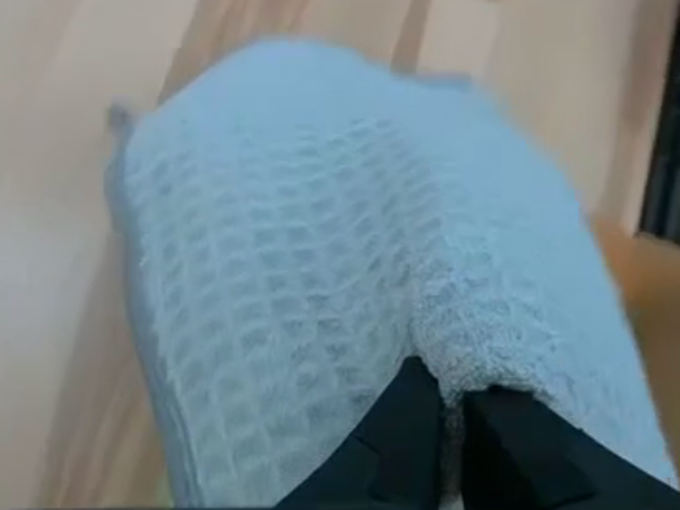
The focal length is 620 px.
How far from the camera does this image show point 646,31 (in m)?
0.33

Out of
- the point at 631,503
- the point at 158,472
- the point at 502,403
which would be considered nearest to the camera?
the point at 631,503

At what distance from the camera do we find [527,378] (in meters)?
0.09

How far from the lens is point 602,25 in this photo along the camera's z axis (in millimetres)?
322

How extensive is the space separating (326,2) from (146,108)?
0.317ft

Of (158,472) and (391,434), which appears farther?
(158,472)

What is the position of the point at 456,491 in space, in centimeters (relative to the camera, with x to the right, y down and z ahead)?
(1.8, 3.6, 9.1)

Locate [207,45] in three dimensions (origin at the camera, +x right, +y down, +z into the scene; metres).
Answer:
(-0.057, -0.092, 0.280)

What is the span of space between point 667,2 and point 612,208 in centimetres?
12.7

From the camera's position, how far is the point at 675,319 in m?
0.25

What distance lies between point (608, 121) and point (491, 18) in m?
0.08

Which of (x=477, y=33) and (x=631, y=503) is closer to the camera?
(x=631, y=503)

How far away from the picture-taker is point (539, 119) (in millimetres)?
304

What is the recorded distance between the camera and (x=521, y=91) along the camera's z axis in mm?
305

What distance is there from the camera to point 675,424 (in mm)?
237

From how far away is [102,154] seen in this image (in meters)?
0.26

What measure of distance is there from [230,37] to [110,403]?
16.3 centimetres

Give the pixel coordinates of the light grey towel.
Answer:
[340, 290]
